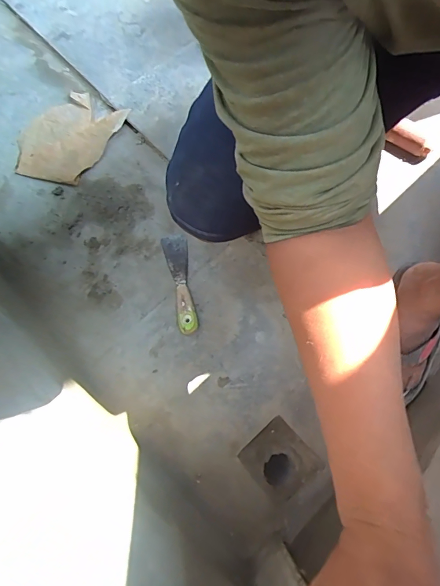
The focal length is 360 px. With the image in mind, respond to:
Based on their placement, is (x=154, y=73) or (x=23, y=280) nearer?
(x=23, y=280)

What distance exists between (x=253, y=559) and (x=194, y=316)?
0.362 metres

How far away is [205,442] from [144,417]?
0.339ft

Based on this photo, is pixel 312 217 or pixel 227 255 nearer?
pixel 312 217

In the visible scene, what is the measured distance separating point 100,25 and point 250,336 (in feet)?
2.454

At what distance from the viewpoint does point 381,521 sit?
206 mm

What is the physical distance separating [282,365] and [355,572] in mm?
411

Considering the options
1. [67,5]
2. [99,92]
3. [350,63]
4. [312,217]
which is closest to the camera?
[350,63]

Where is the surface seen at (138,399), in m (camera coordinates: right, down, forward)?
(-0.131, 0.170, 0.578)

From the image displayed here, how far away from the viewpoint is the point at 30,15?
2.560ft

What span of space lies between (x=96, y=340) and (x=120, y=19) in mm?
702

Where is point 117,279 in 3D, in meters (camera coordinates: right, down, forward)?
(-0.179, -0.024, 0.634)

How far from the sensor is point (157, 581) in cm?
26.5

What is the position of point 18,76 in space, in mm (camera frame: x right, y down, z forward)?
(-422, -454, 758)

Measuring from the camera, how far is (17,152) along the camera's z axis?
2.266ft

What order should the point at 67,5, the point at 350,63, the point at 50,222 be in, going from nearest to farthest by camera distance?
the point at 350,63 < the point at 50,222 < the point at 67,5

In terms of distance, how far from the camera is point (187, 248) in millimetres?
654

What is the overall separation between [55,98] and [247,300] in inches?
22.64

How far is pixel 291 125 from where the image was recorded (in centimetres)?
22.1

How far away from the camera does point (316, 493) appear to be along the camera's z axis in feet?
1.814

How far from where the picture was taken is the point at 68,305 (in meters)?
0.601

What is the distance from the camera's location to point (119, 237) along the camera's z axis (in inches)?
25.98
